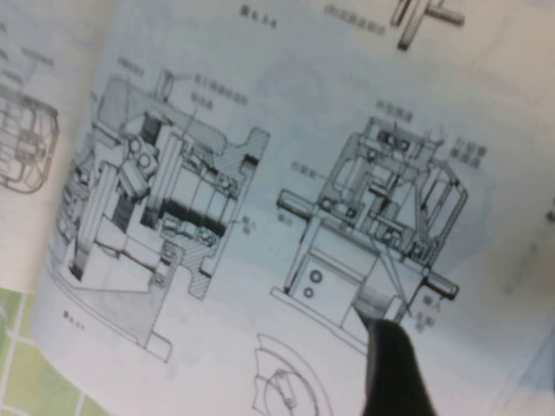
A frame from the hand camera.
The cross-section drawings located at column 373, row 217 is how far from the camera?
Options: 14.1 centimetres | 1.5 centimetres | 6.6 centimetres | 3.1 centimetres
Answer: 14.1 centimetres
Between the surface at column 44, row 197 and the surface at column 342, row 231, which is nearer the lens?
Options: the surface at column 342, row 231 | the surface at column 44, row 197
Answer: the surface at column 342, row 231
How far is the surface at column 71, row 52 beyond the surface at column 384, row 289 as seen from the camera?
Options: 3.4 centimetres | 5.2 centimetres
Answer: 5.2 centimetres
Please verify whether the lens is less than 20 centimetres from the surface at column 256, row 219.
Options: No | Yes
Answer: Yes
